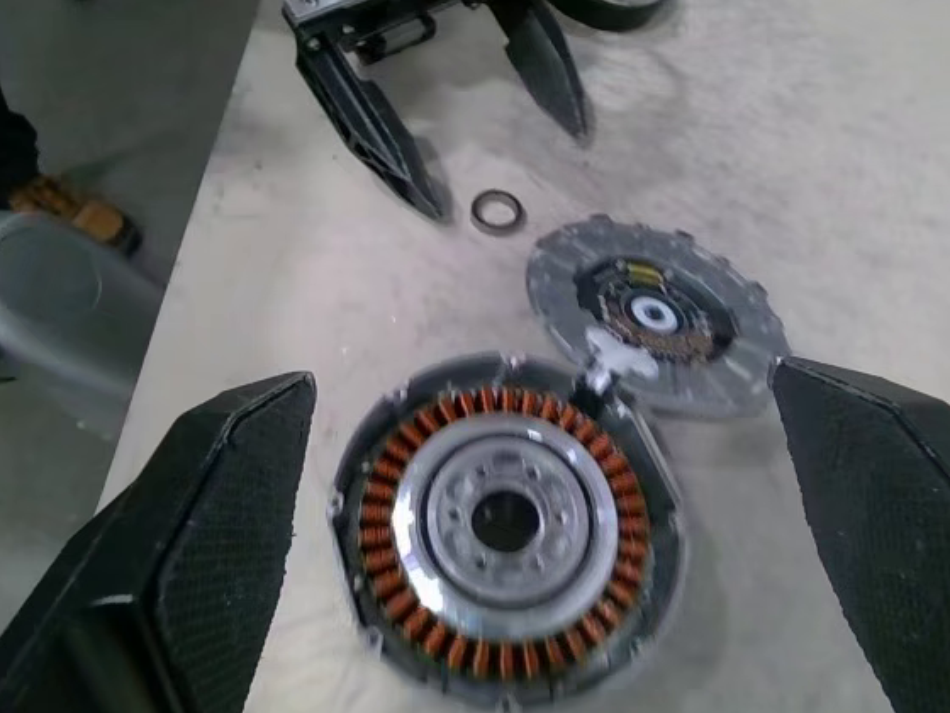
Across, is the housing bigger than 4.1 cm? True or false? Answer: true
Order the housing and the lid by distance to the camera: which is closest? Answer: The housing is in front.
